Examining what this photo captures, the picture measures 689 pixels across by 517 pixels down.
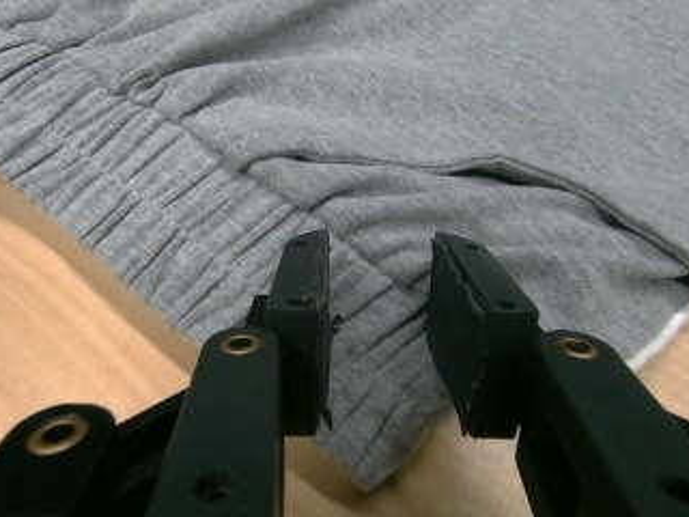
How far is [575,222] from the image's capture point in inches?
5.21

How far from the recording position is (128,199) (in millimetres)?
133

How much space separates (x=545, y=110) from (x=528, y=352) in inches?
4.70

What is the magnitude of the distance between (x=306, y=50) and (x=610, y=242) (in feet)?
0.41

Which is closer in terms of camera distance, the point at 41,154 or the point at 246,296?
the point at 246,296

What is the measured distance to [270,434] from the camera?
0.05 meters

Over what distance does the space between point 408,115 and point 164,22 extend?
10.4 cm

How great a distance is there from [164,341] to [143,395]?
1.5 centimetres

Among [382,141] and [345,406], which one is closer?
[345,406]

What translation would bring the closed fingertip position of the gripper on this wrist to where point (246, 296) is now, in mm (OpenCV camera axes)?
(-32, 3, 2)

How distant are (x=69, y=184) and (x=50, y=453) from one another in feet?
0.35

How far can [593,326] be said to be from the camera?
0.12 m

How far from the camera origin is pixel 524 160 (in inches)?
5.71

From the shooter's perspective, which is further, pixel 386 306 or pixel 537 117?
pixel 537 117

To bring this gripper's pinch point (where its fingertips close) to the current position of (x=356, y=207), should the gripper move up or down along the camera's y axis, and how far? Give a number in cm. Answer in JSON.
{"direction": "up", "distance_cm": 2.0}

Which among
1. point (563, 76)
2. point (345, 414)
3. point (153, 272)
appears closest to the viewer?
point (345, 414)

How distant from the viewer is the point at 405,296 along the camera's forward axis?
0.383 feet

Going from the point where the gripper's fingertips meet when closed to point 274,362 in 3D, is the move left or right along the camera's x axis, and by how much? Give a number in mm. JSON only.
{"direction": "left", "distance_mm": 18}

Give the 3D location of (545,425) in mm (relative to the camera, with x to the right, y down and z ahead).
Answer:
(29, 24, 67)

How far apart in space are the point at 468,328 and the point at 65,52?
0.574ft

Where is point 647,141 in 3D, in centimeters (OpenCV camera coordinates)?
(10.4, -4.0, 16.1)

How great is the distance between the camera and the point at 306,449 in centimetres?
10.7

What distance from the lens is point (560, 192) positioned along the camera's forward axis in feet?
0.46

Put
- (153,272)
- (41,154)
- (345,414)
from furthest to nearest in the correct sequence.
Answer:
(41,154), (153,272), (345,414)

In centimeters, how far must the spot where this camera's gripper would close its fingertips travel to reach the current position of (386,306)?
0.6

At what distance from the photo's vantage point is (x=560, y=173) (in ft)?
0.47

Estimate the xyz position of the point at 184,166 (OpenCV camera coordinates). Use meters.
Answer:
(-0.048, -0.027, 0.140)
